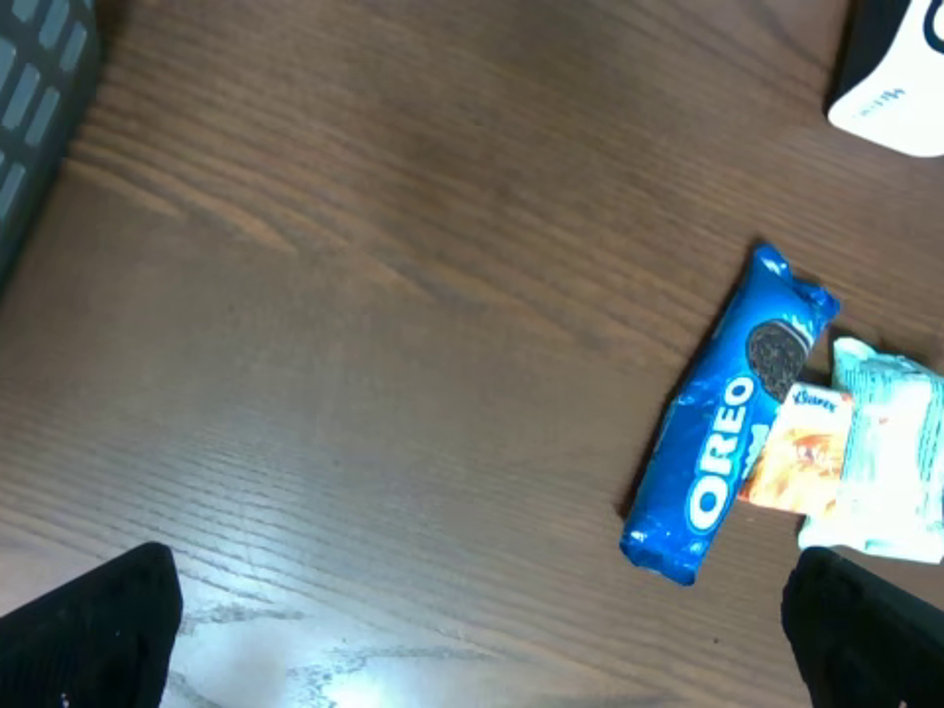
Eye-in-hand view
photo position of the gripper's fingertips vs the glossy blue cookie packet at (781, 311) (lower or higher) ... lower
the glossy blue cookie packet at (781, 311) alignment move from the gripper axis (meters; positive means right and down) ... 0.170, 0.063
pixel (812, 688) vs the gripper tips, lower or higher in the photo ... lower
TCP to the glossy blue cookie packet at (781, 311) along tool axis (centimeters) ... 26.1
